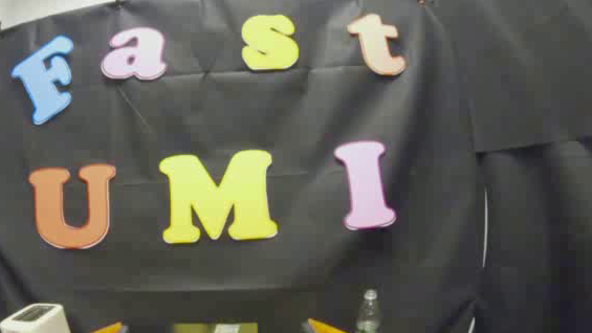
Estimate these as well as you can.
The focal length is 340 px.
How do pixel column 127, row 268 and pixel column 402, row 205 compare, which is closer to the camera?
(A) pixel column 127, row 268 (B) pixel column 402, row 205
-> (A)
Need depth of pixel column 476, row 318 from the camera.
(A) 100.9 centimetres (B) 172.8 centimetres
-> (A)
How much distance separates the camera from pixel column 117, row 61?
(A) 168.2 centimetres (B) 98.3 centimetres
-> (B)
